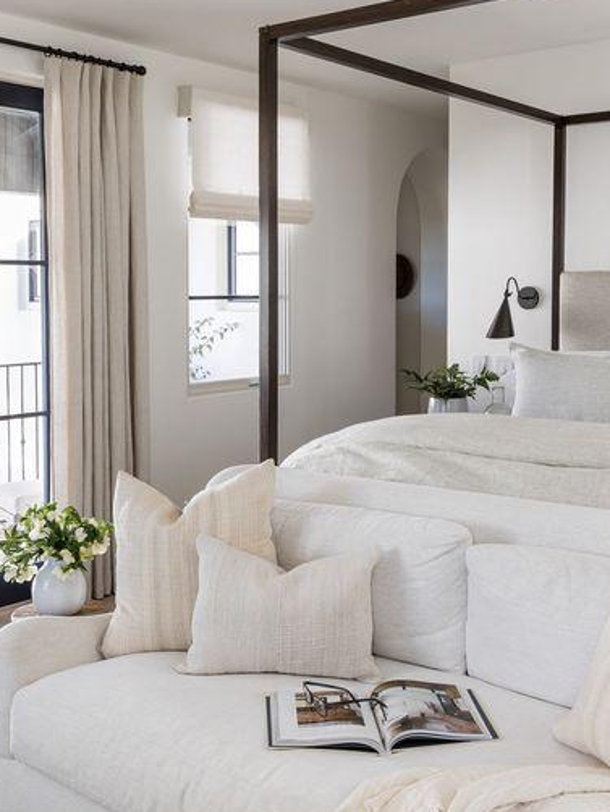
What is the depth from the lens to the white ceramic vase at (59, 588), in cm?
301.4
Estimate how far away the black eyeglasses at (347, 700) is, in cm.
228.3
